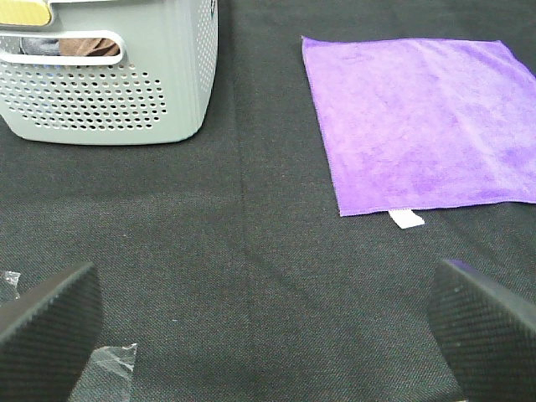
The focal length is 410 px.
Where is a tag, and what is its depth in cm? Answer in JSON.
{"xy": [406, 219], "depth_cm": 43.1}
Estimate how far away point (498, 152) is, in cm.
48.8
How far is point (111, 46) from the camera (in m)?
0.400
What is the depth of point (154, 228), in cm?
41.8
